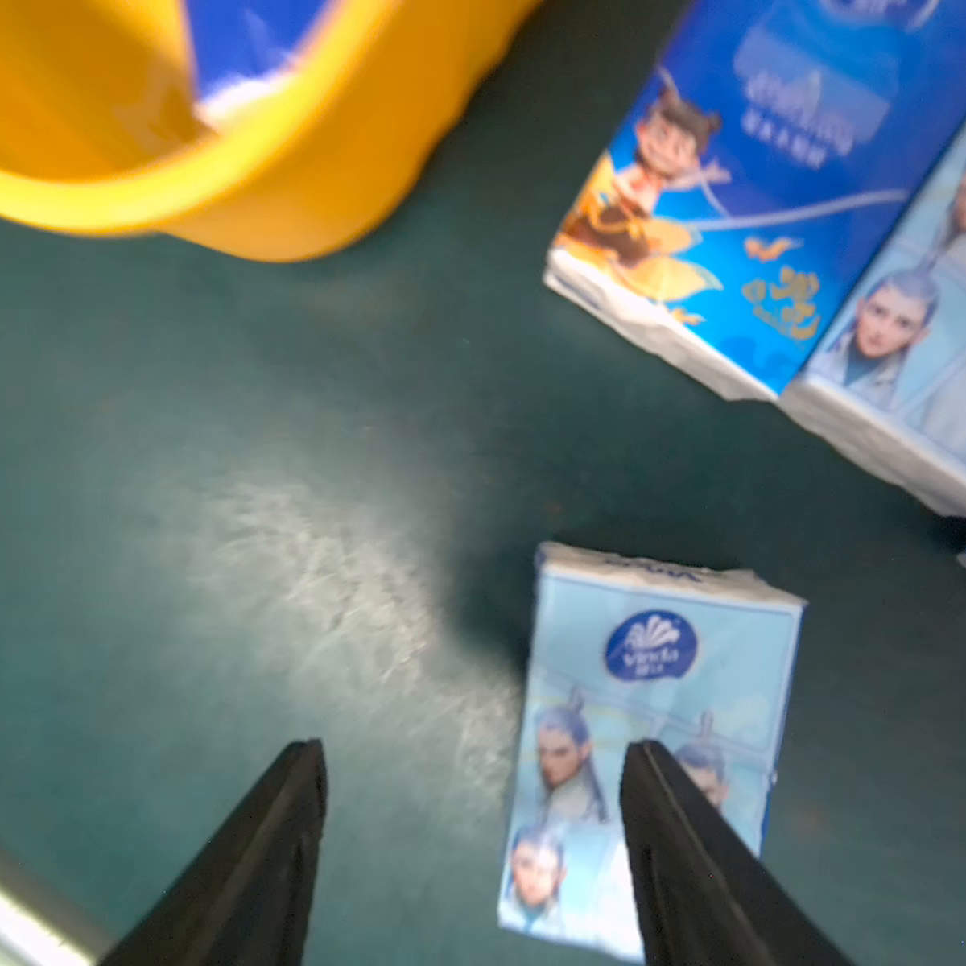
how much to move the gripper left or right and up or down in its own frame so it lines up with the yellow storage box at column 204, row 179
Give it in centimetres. 3.6 to the left, then 8.9 up
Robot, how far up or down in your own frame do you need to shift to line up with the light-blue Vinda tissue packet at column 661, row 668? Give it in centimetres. 0.7 up
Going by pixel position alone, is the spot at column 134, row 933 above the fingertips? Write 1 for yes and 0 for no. 0
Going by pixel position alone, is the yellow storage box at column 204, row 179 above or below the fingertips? above
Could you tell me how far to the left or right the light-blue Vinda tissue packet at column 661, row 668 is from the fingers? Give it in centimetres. 4.2 to the right
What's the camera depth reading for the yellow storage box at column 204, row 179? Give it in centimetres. 7.7
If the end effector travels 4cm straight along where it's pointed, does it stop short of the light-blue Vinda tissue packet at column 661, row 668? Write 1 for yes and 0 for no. 0
